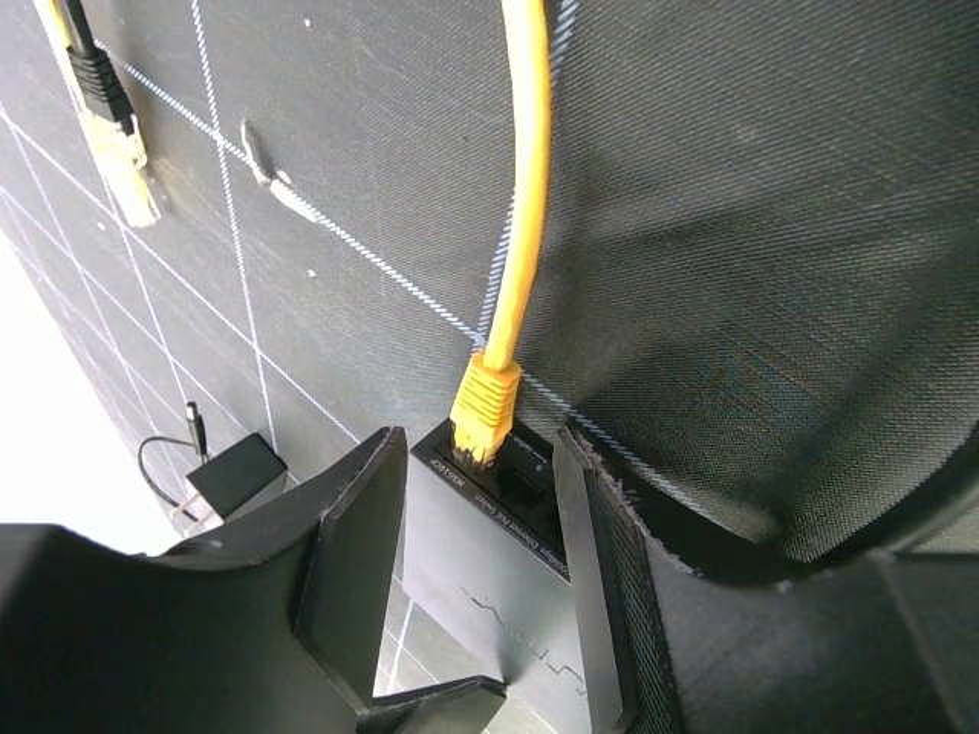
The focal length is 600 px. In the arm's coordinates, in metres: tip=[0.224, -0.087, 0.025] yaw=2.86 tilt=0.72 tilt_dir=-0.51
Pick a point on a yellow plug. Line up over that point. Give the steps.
Yellow plug: at (481, 416)
Where the gripper would land: (480, 438)
Gap right in the image ≈ 0.003 m
Gap up in the image ≈ 0.012 m
Image right, in the arm's axes = (cos(yaw), sin(yaw)) = (cos(2.86), sin(2.86)) = (-0.961, 0.278)
Image up, in the arm's axes = (-sin(yaw), cos(yaw)) = (-0.278, -0.961)
Move = gap right * image right + gap up * image up = 0.003 * (-0.961, 0.278) + 0.012 * (-0.278, -0.961) = (-0.006, -0.011) m
Goal = tip + move = (0.224, -0.087) + (-0.006, -0.011) = (0.218, -0.098) m
Distance to move = sqrt((-0.006)^2 + (-0.011)^2) = 0.013 m
Already lined up (within 0.02 m)? 0.013 < 0.02, so yes
